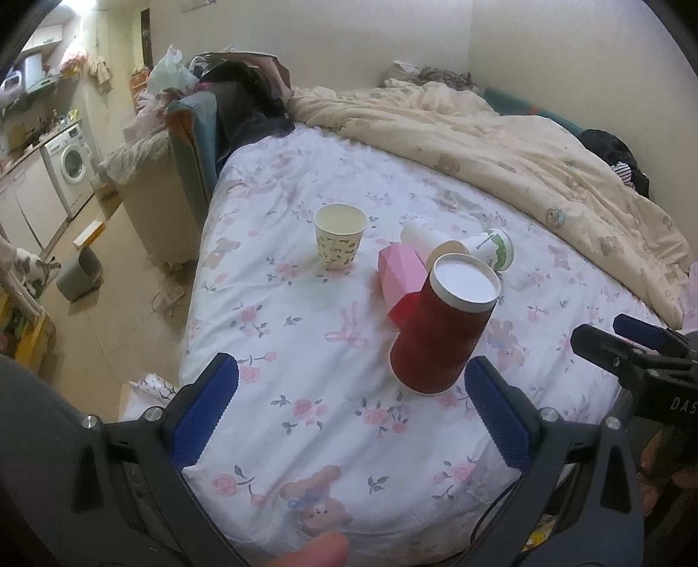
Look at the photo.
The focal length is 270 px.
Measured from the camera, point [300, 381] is 24.9 centimeters away.
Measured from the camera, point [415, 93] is 109.4 centimeters away.
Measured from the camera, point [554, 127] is 68.4 centimeters away.
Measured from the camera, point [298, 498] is 16.2 centimeters away.
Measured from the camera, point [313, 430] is 21.2 centimeters away.
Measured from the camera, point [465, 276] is 20.2 centimeters away.
